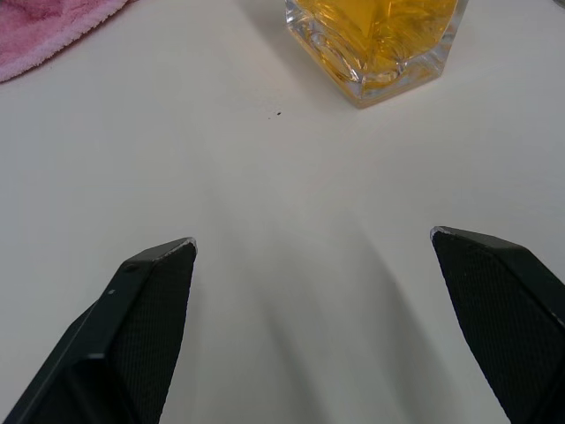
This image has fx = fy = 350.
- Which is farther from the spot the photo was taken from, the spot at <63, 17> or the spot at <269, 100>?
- The spot at <63, 17>
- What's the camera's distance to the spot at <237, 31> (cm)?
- Approximately 22.1 cm
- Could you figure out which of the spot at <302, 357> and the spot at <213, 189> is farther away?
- The spot at <213, 189>
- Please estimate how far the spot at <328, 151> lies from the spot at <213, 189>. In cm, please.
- Approximately 5.7 cm
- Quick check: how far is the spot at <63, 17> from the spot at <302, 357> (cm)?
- Approximately 25.9 cm
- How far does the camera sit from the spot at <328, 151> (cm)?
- Approximately 16.4 cm
